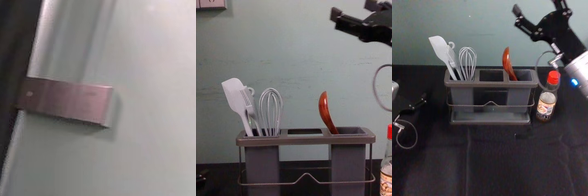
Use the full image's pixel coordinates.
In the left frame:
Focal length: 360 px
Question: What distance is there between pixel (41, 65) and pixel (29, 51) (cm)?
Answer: 5.3

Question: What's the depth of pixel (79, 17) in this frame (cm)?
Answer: 94.1

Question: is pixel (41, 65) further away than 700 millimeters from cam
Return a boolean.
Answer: true

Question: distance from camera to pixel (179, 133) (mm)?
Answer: 744

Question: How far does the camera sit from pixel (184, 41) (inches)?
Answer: 30.9

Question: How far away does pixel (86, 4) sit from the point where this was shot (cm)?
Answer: 94.0

